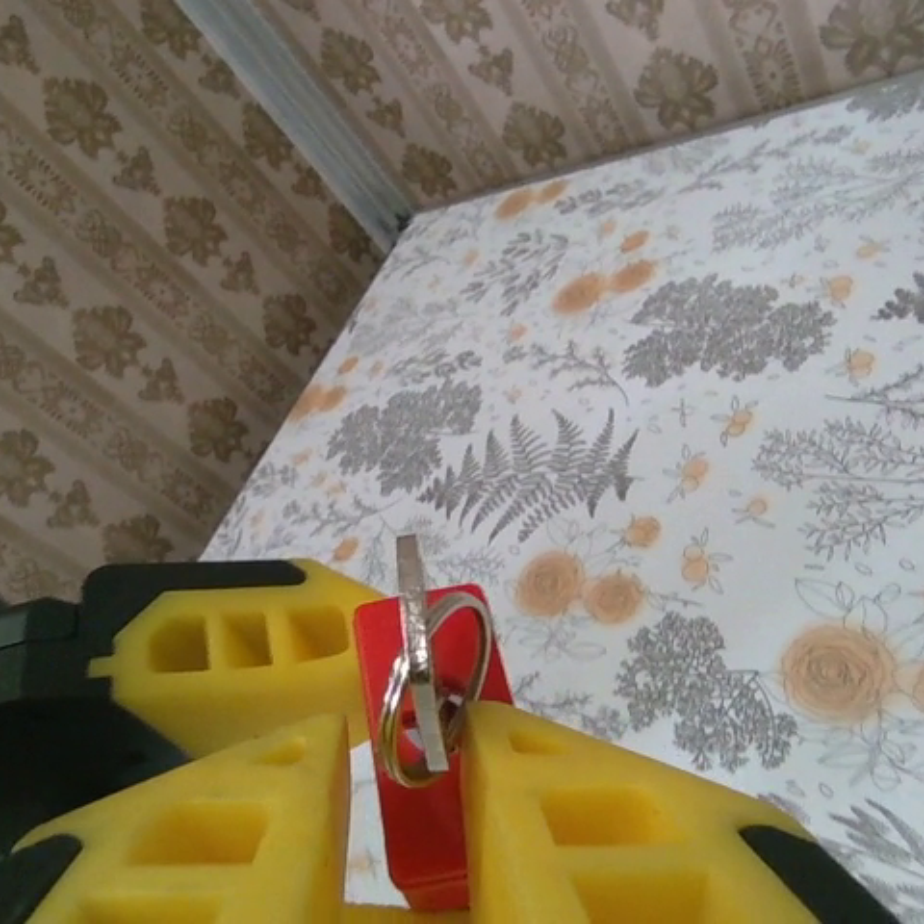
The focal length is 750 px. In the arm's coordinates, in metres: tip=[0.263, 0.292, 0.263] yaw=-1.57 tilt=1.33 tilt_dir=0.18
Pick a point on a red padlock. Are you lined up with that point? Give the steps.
Red padlock: at (424, 832)
Where the gripper would land, going straight down: (413, 753)
Error right in the image ≈ -0.002 m
Error up in the image ≈ -0.008 m
Image right, in the arm's axes = (cos(yaw), sin(yaw)) = (cos(-1.57), sin(-1.57)) = (0.001, -1.000)
Image up, in the arm's axes = (-sin(yaw), cos(yaw)) = (1.000, 0.001)
Move = error right × image right + error up × image up = -0.002 × (0.001, -1.000) + (-0.008) × (1.000, 0.001) = (-0.008, 0.002) m
Goal = tip + move = (0.263, 0.292) + (-0.008, 0.002) = (0.255, 0.294) m
Distance to move = √((-0.008)² + 0.002²) = 0.008 m
Lined up (within 0.02 m)? 0.008 < 0.02, so yes
